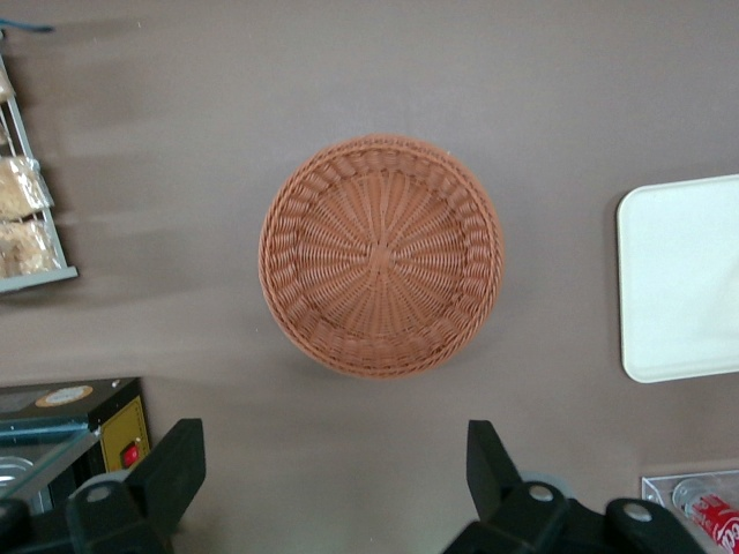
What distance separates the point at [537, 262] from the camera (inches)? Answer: Approximately 23.4 inches.
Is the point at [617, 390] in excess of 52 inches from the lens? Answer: No.
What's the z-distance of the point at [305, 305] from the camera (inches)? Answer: Approximately 22.9 inches.
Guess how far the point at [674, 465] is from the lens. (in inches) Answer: Approximately 25.3 inches.
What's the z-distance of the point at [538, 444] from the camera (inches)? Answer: Approximately 25.0 inches.
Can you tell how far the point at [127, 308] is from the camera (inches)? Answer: Approximately 23.7 inches.
